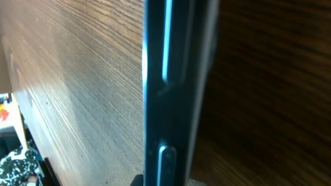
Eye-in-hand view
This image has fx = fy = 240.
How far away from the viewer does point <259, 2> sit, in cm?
Around 7.3 cm.
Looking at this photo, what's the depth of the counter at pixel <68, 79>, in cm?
The counter at pixel <68, 79> sits about 24.1 cm away.
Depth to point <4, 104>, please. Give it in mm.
Roughly 1942 mm from the viewpoint.
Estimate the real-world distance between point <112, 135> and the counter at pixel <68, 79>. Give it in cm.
Around 9.4 cm, point to point.
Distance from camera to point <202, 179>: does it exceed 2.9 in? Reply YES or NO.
YES.
